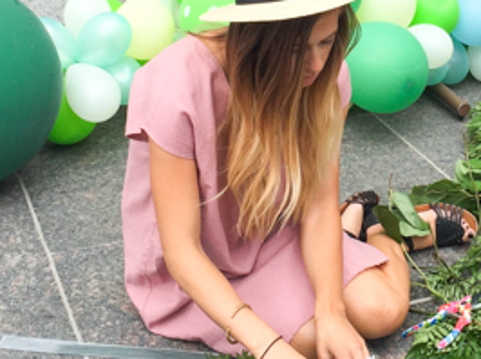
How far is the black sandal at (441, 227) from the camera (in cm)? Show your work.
Opposite edges: (405, 239), (478, 228)
Actual span ≈ 20.5 cm
Span in the image = sqrt((478 - 405)^2 + (239 - 228)^2) = 74 px
Focal length ≈ 1110 px
Depth = focal length * actual span / span in the image = 1110 * 20.5 / 74 = 307.5 cm
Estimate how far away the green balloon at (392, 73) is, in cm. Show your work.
Opposite edges: (387, 22), (387, 113)
Actual span ≈ 30.1 cm
Span in the image = 113 - 22 = 91 px
Depth = focal length * actual span / span in the image = 1110 * 30.1 / 91 = 367.2 cm
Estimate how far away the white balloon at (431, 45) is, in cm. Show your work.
Opposite edges: (419, 23), (442, 66)
Actual span ≈ 17.4 cm
Span in the image = sqrt((442 - 419)^2 + (66 - 23)^2) = 49 px
Depth = focal length * actual span / span in the image = 1110 * 17.4 / 49 = 394.2 cm
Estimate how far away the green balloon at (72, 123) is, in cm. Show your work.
Opposite edges: (61, 99), (94, 128)
Actual span ≈ 14.7 cm
Span in the image = sqrt((94 - 61)^2 + (128 - 99)^2) = 44 px
Depth = focal length * actual span / span in the image = 1110 * 14.7 / 44 = 370.8 cm
